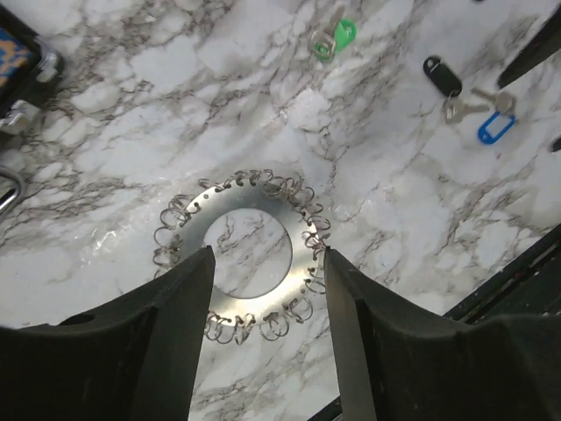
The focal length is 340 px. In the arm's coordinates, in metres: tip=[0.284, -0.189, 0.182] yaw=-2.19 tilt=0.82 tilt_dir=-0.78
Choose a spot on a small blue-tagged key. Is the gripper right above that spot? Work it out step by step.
Small blue-tagged key: pixel (500, 123)
Where the gripper would land: (245, 222)
Gap right in the picture ≈ 0.269 m
Gap up in the picture ≈ 0.100 m
Picture right, in the arm's axes = (cos(yaw), sin(yaw)) = (cos(-2.19), sin(-2.19)) = (-0.580, -0.814)
Picture up, in the arm's axes = (-sin(yaw), cos(yaw)) = (0.814, -0.580)
Move = gap right * picture right + gap up * picture up = 0.269 * (-0.580, -0.814) + 0.100 * (0.814, -0.580) = (-0.075, -0.277) m
Goal = tip + move = (0.284, -0.189) + (-0.075, -0.277) = (0.209, -0.466) m
Length of the move = sqrt((-0.075)^2 + (-0.277)^2) = 0.287 m
Lined up (within 0.02 m)? 0.287 >= 0.02, so no
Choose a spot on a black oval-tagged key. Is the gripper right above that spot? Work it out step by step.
Black oval-tagged key: pixel (449, 83)
Where the gripper would land: (245, 222)
Gap right in the picture ≈ 0.207 m
Gap up in the picture ≈ 0.137 m
Picture right, in the arm's axes = (cos(yaw), sin(yaw)) = (cos(-2.19), sin(-2.19)) = (-0.580, -0.814)
Picture up, in the arm's axes = (-sin(yaw), cos(yaw)) = (0.814, -0.580)
Move = gap right * picture right + gap up * picture up = 0.207 * (-0.580, -0.814) + 0.137 * (0.814, -0.580) = (-0.009, -0.248) m
Goal = tip + move = (0.284, -0.189) + (-0.009, -0.248) = (0.275, -0.437) m
Length of the move = sqrt((-0.009)^2 + (-0.248)^2) = 0.248 m
Lined up (within 0.02 m)? 0.248 >= 0.02, so no
